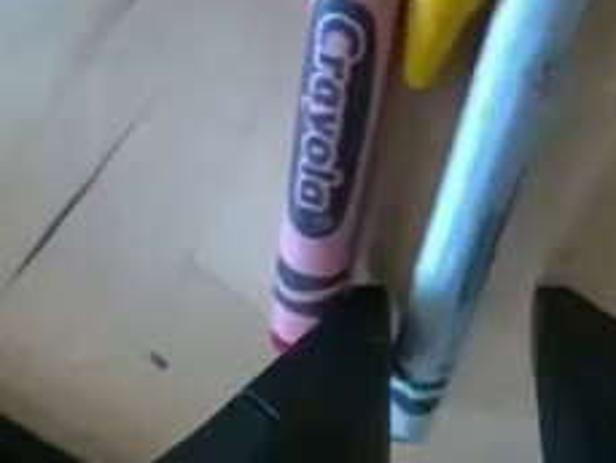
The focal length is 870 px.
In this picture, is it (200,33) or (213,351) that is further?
(213,351)

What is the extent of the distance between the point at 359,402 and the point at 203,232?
0.141ft

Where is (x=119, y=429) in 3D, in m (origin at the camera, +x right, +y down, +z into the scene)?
(-0.029, 0.030, 0.140)

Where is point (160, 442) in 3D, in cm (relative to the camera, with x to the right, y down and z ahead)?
(-2.3, 3.3, 14.1)

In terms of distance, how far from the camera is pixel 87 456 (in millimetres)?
147

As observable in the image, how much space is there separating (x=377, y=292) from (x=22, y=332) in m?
0.058

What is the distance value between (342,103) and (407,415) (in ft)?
0.147

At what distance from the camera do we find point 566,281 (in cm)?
10.3

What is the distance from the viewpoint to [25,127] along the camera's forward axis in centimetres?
10.9

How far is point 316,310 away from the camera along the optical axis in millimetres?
107

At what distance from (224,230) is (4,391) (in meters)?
0.054

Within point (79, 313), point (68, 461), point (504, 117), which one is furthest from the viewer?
point (68, 461)

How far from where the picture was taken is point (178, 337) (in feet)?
0.410

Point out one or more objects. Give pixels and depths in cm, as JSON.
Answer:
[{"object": "pink paper-wrapped crayon", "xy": [326, 92], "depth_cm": 8.8}]

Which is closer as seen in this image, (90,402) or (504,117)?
(504,117)

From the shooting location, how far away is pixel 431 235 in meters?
0.096

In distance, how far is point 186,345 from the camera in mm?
126

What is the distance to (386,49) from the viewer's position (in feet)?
0.276
